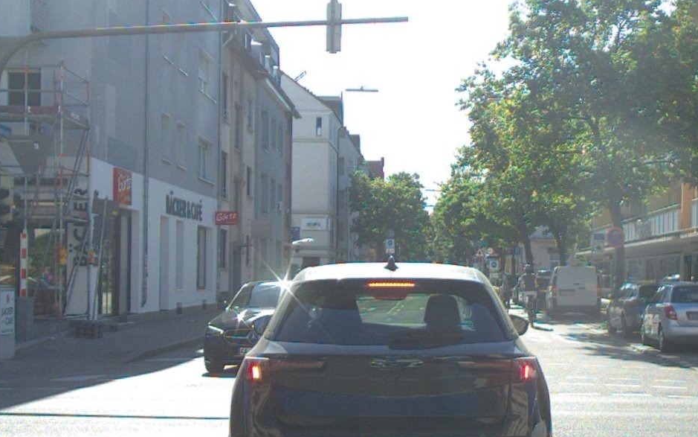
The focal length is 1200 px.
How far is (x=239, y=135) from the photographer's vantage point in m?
50.3

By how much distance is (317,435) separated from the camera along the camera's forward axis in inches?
244

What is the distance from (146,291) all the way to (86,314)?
16.3 ft

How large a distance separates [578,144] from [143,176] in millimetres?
15707

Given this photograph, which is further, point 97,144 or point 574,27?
point 574,27

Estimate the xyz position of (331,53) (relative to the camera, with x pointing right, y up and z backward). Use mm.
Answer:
(-283, 2688, -20890)

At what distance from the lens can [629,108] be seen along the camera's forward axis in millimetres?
32712

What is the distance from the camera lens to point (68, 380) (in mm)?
17627

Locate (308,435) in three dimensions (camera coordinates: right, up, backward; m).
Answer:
(-0.21, -1.06, -6.15)

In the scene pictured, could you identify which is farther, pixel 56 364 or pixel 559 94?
pixel 559 94

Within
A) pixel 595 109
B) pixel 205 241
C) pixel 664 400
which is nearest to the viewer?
pixel 664 400

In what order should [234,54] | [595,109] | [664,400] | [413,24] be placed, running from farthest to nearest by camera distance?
1. [234,54]
2. [595,109]
3. [413,24]
4. [664,400]

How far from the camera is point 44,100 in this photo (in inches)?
1108

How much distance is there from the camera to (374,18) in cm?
2074

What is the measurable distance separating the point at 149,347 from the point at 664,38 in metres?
19.4

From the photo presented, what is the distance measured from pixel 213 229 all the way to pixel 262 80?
42.7 feet

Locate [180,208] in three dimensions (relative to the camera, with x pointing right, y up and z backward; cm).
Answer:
(-519, 30, -3765)

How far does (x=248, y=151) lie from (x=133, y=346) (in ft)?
90.7

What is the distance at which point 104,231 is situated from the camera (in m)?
27.2

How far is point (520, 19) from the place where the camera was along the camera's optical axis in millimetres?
36982

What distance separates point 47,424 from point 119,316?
19572 millimetres

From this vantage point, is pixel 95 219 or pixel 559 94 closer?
pixel 95 219

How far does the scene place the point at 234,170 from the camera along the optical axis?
157ft
